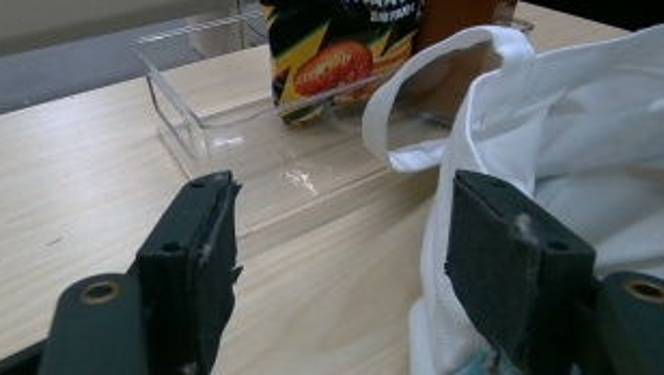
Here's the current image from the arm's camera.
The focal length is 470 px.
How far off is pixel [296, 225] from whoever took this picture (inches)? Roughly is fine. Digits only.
12
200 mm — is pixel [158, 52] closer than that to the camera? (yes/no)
no
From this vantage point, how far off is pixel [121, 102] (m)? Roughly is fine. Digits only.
0.42
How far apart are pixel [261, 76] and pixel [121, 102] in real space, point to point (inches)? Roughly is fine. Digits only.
5
